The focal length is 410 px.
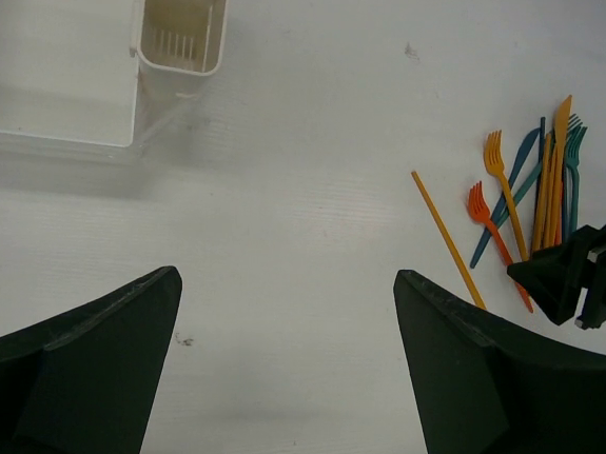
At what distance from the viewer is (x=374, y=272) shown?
40.9 cm

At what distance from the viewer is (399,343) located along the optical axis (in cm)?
41.9

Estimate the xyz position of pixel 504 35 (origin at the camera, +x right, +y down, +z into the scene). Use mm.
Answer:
(225, -215, 458)

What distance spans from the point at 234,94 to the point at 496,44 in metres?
0.303

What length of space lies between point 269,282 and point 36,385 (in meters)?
0.306

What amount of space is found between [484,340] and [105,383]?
0.085 metres

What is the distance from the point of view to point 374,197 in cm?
40.9

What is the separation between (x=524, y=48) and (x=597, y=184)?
191 mm

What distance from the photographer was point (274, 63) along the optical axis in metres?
0.376

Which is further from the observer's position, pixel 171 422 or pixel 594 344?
pixel 594 344

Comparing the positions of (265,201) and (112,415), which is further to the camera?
(265,201)

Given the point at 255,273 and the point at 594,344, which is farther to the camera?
the point at 594,344

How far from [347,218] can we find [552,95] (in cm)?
30.1

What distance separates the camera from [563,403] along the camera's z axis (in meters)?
0.055

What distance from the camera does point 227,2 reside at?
23.1cm

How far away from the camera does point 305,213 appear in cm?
38.6

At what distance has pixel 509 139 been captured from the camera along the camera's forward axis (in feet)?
1.512

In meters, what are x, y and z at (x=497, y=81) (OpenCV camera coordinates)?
(0.217, -0.162, 0.455)

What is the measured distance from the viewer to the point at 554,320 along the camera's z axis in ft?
1.239

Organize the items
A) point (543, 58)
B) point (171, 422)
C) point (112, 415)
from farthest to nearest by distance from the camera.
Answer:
point (543, 58)
point (171, 422)
point (112, 415)

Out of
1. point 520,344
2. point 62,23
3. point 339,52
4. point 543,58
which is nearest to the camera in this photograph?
point 520,344

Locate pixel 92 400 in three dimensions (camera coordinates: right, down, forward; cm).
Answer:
(-4.6, 3.8, 9.0)

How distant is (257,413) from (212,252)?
15.4 centimetres
